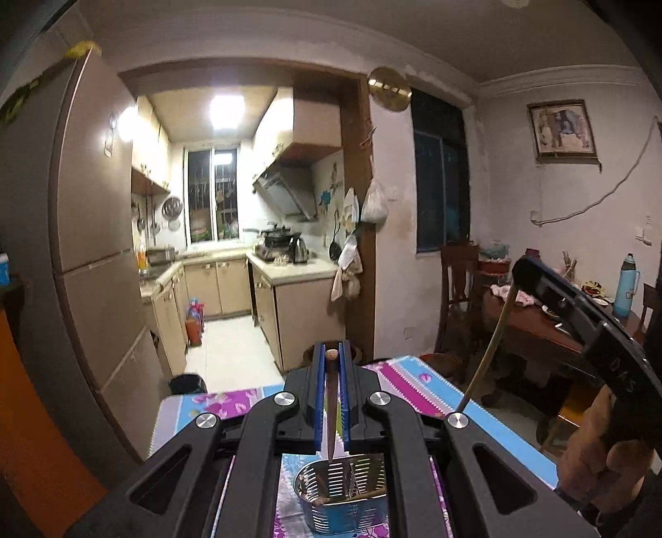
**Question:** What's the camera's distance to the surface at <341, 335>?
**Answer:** It's roughly 6.4 ft from the lens.

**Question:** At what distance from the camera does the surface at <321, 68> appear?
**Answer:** I'd say 3.7 ft.

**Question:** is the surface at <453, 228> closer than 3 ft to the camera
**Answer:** No.

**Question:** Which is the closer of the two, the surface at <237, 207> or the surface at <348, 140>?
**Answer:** It's the surface at <348, 140>.

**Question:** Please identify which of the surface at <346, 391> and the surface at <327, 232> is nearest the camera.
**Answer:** Pretty sure it's the surface at <346, 391>.

